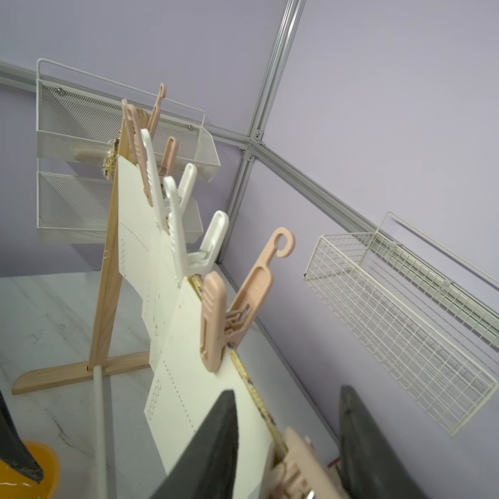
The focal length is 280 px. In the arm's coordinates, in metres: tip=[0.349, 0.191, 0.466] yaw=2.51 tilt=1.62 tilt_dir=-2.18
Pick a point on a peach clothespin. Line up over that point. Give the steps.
Peach clothespin: at (221, 333)
Going straight down, the gripper lands at: (263, 445)
Offset right in the image ~ -0.027 m
Offset up in the image ~ 0.036 m
Image right, in the arm's axes = (cos(yaw), sin(yaw)) = (cos(2.51), sin(2.51)) = (-0.807, 0.590)
Image up, in the arm's axes = (-sin(yaw), cos(yaw)) = (-0.590, -0.807)
Move = offset right * image right + offset up * image up = -0.027 * (-0.807, 0.590) + 0.036 * (-0.590, -0.807) = (0.001, -0.045) m
New position = tip + move = (0.349, 0.191) + (0.001, -0.045) = (0.350, 0.146) m
Distance to move = sqrt(0.001**2 + (-0.045)**2) = 0.045 m
Lined up already (within 0.02 m)? 0.045 >= 0.02, so no
